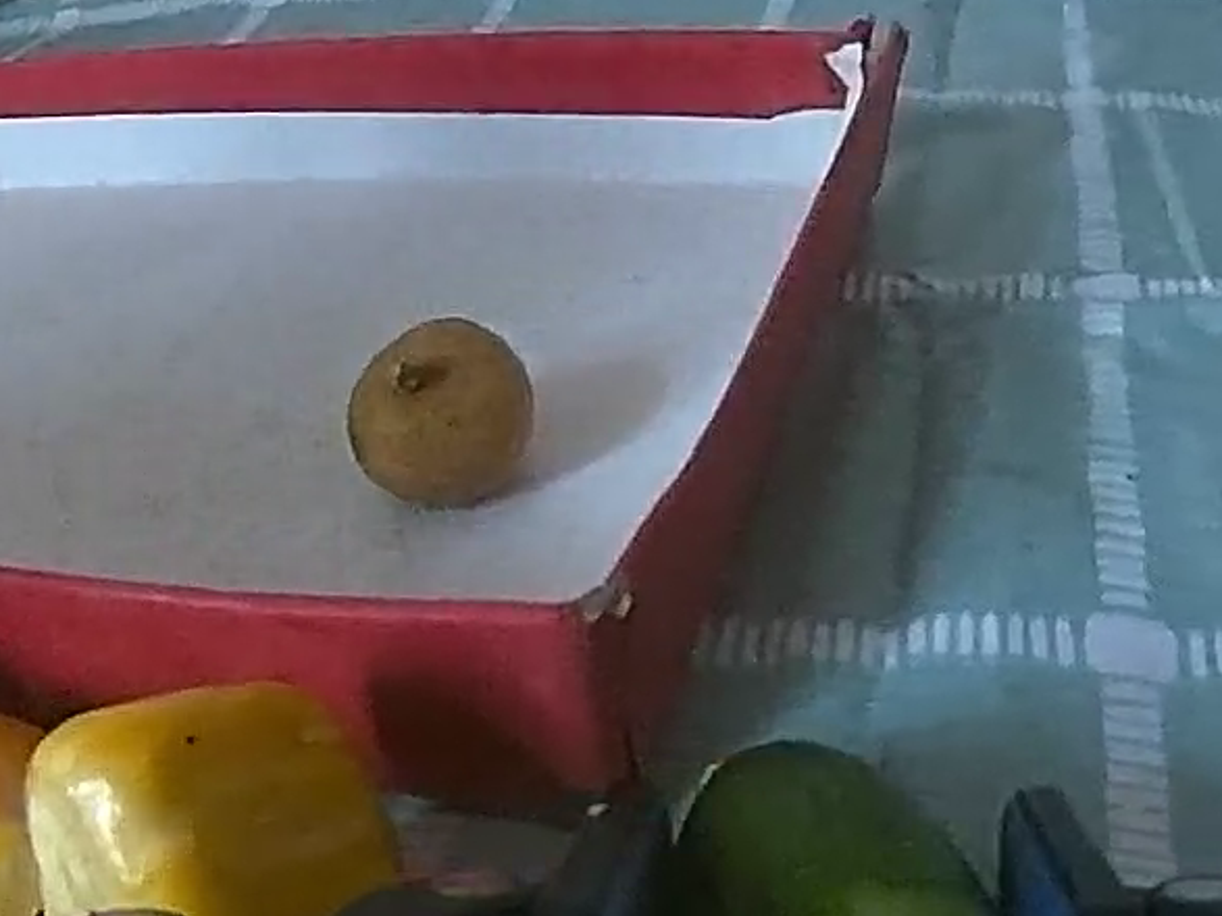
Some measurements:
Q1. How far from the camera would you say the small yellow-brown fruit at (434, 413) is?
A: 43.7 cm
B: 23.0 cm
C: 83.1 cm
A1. B: 23.0 cm

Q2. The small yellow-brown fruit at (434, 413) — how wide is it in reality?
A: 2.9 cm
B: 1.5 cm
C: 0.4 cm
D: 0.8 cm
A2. A: 2.9 cm

